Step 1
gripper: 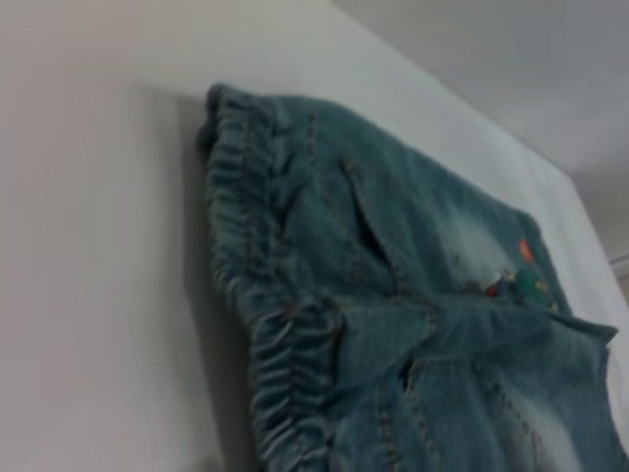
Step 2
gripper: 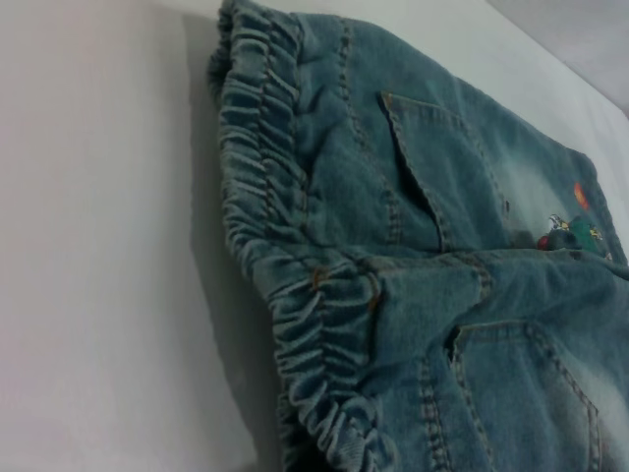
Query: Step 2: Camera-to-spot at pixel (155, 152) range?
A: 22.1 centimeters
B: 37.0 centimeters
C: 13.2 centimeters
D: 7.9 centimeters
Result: A
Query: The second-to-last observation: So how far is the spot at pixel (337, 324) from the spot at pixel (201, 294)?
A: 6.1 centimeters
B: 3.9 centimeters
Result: A
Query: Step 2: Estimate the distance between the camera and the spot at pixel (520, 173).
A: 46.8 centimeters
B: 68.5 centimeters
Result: A
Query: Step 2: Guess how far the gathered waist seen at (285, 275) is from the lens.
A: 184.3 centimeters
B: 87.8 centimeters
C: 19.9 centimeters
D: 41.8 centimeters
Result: C
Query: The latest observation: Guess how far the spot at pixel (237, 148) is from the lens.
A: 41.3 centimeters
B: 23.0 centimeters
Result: B
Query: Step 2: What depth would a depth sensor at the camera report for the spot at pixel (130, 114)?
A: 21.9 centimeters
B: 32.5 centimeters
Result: A
